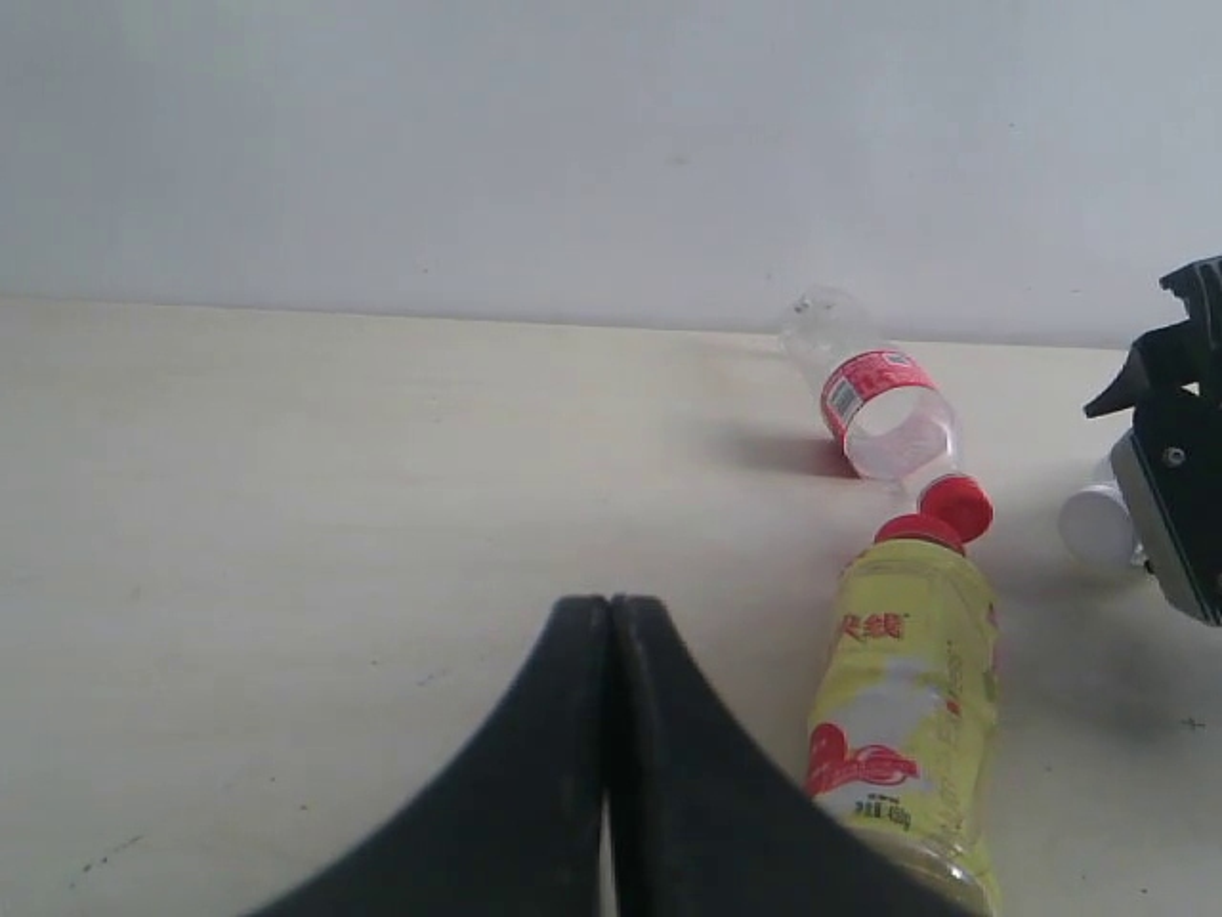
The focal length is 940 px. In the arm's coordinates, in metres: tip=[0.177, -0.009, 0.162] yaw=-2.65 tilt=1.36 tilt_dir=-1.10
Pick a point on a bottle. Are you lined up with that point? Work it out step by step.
Bottle: pixel (902, 725)
Spot straight below the gripper: below the image
Error right in the image ≈ 0.105 m
Error up in the image ≈ 0.118 m
Image right, in the arm's axes = (cos(yaw), sin(yaw)) = (cos(-2.65), sin(-2.65)) = (-0.882, -0.472)
Image up, in the arm's axes = (-sin(yaw), cos(yaw)) = (0.472, -0.882)
Move = error right × image right + error up × image up = 0.105 × (-0.882, -0.472) + 0.118 × (0.472, -0.882) = (-0.037, -0.154) m
Goal = tip + move = (0.177, -0.009) + (-0.037, -0.154) = (0.140, -0.163) m
Length of the move = √((-0.037)² + (-0.154)²) = 0.158 m
Lined up (within 0.02 m)? 0.158 ≥ 0.02, so no
